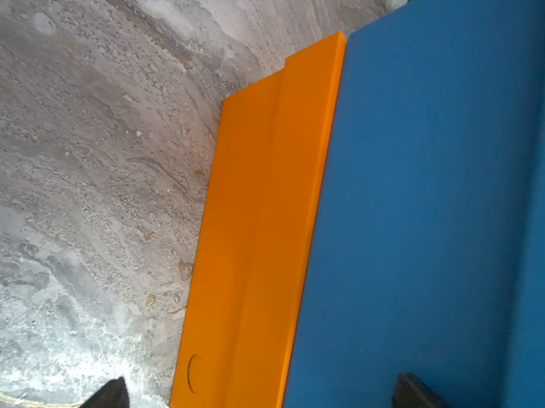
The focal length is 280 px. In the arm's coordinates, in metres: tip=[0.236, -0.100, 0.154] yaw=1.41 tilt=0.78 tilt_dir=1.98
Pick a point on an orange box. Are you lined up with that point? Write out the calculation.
Orange box: pixel (277, 117)
Going straight down, the gripper lands at: (138, 292)
Gap right in the image: about 0.060 m
Gap up in the image: about 0.109 m
Image right, in the arm's axes = (cos(yaw), sin(yaw)) = (cos(1.41), sin(1.41)) = (0.160, 0.987)
Image up, in the arm's axes = (-sin(yaw), cos(yaw)) = (-0.987, 0.160)
Move = gap right * image right + gap up * image up = 0.060 * (0.160, 0.987) + 0.109 * (-0.987, 0.160) = (-0.098, 0.077) m
New position = tip + move = (0.236, -0.100) + (-0.098, 0.077) = (0.138, -0.023) m
Distance to move = sqrt((-0.098)^2 + 0.077^2) = 0.125 m
Lined up (within 0.02 m)? 0.125 >= 0.02, so no
